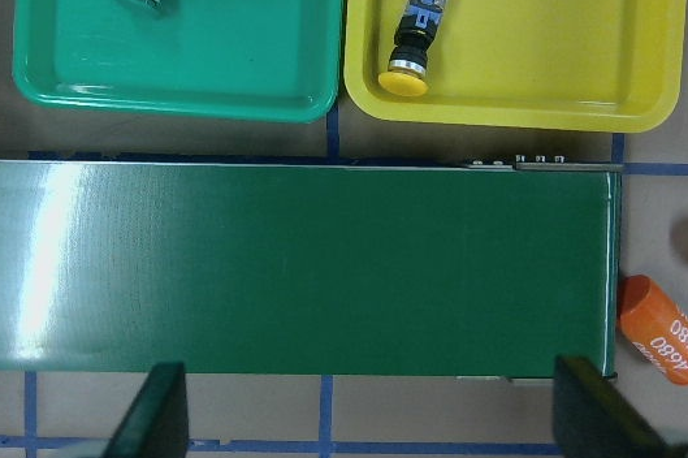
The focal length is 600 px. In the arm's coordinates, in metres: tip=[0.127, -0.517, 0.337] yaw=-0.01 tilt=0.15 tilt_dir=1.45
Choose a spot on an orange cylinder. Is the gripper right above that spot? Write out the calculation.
Orange cylinder: pixel (661, 331)
Spot straight below the gripper: (334, 249)
Offset right in the picture ≈ 0.261 m
Offset up in the picture ≈ -0.076 m
Picture right, in the arm's axes = (cos(yaw), sin(yaw)) = (cos(-0.01), sin(-0.01)) = (1.000, -0.010)
Picture up, in the arm's axes = (-sin(yaw), cos(yaw)) = (0.010, 1.000)
Move = offset right × picture right + offset up × picture up = 0.261 × (1.000, -0.010) + (-0.076) × (0.010, 1.000) = (0.260, -0.079) m
Goal = tip + move = (0.127, -0.517) + (0.260, -0.079) = (0.387, -0.596) m
Distance to move = √(0.260² + (-0.079)²) = 0.272 m
Lined up (within 0.02 m)? 0.272 ≥ 0.02, so no
